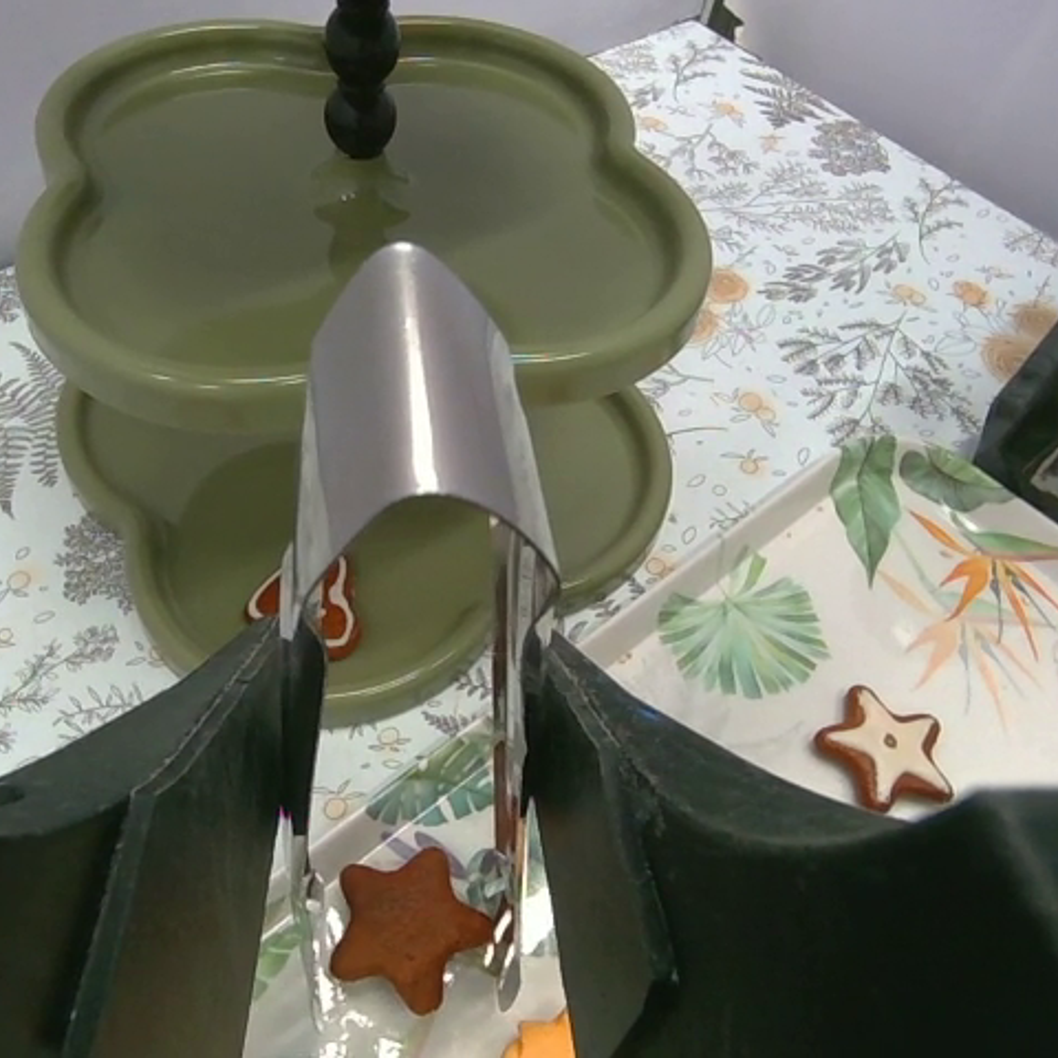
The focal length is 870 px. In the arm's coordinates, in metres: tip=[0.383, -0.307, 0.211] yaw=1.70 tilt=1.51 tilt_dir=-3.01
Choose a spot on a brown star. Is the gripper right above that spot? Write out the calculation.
Brown star: at (413, 924)
Spot straight below the gripper: (389, 890)
Offset right in the picture ~ 0.008 m
Offset up in the picture ~ -0.011 m
Picture right, in the arm's axes = (cos(yaw), sin(yaw)) = (cos(1.70), sin(1.70)) = (-0.129, 0.992)
Picture up, in the arm's axes = (-sin(yaw), cos(yaw)) = (-0.992, -0.129)
Move = offset right * picture right + offset up * picture up = 0.008 * (-0.129, 0.992) + (-0.011) * (-0.992, -0.129) = (0.010, 0.009) m
Target = tip + move = (0.383, -0.307) + (0.010, 0.009) = (0.393, -0.298) m
Length of the move = sqrt(0.010**2 + 0.009**2) = 0.013 m
Lined up (within 0.02 m)? 0.013 < 0.02, so yes
